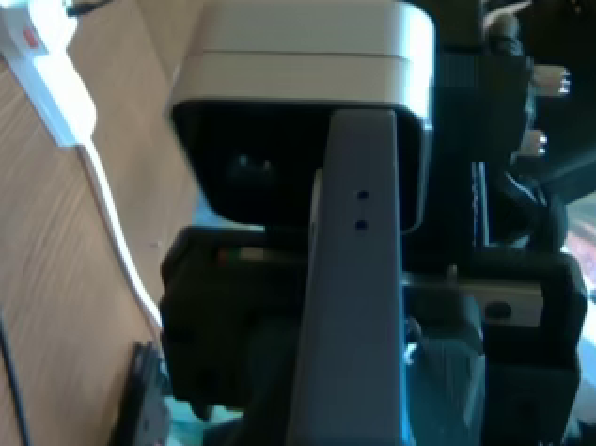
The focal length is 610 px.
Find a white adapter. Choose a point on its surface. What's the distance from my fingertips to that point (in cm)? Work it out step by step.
Where the fingertips would meet: pixel (318, 371), depth ≈ 9.5 cm
White adapter: pixel (25, 15), depth ≈ 48.7 cm
Ahead = object depth - fingertip depth = 48.7 - 9.5 = 39.2 cm
Right of the fingertips ≈ -23.9 cm
Down from the fingertips ≈ -14.5 cm
Distance = √(ahead² + right² + down²) = √(39.2² + (-23.9)² + (-14.5)²) = 48.1 cm
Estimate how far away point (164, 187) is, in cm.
84.2
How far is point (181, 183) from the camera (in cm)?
91.6
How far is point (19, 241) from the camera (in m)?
0.50
